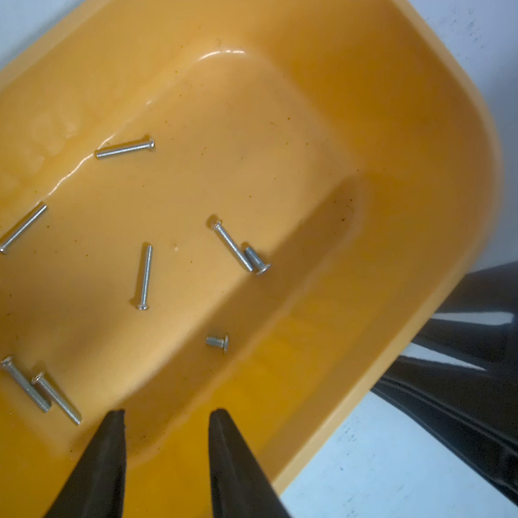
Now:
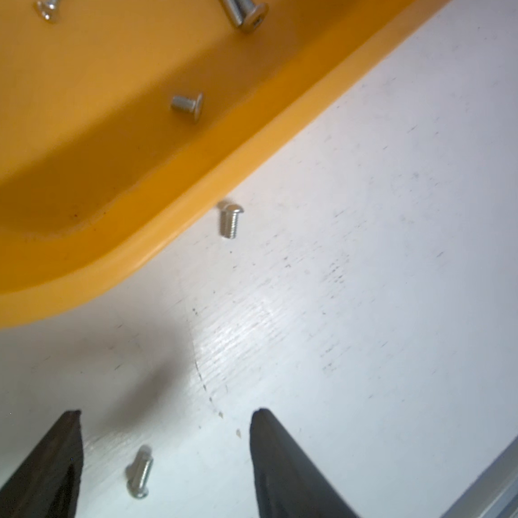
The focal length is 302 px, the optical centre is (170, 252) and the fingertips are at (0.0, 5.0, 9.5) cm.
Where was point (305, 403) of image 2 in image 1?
out of view
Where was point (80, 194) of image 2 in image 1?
[149, 419]
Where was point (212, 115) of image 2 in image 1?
[238, 344]
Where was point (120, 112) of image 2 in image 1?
[173, 355]
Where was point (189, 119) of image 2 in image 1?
[220, 352]
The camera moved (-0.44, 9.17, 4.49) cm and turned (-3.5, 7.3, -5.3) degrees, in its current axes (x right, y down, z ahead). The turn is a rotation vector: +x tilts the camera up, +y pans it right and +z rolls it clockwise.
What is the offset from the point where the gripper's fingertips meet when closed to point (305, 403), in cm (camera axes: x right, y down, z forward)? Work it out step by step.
Same point in image 1: out of view, so can't triangulate
Depth ≈ 14.0 cm
Right of the camera ≈ 6.3 cm
Down from the camera ≈ 6.6 cm
Offset = (right, down, depth) − fingertips = (6.3, 6.6, 14.0) − (0.0, 5.0, 9.5) = (6.3, 1.6, 4.5) cm
Is that point where the fingertips would close? no
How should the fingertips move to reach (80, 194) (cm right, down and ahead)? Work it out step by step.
Same point in image 1: (149, 419)
Lens distortion: small, but non-square pixels can throw off triangulation
Depth ≈ 11.5 cm
Right of the camera = (x − centre x) × depth / focal length = (80 − 170) × 11.5 / 302 = -3.4 cm
Down from the camera = (y − centre y) × depth / focal length = (194 − 252) × 11.5 / 302 = -2.2 cm
Offset = (right, down, depth) − fingertips = (-3.4, -2.2, 11.5) − (0.0, 5.0, 9.5) = (-3.4, -7.2, 2.0) cm
Is that point where the fingertips would close? no
